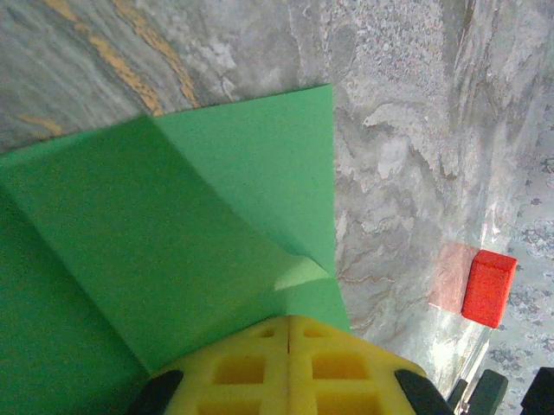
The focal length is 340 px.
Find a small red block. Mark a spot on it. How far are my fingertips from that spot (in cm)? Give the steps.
Where the fingertips would meet: pixel (286, 335), depth ~ 9.3 cm
Small red block: pixel (493, 270), depth ~ 29.0 cm
Ahead = object depth - fingertip depth = 29.0 - 9.3 = 19.7 cm
Right of the fingertips ~ 18.2 cm
Down from the fingertips ~ 1.9 cm
Total distance = sqrt(ahead**2 + right**2 + down**2) = sqrt(19.7**2 + 18.2**2 + 1.9**2) = 26.9 cm
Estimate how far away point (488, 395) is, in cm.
54.3
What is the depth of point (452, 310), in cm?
28.2
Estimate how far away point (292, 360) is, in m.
0.066
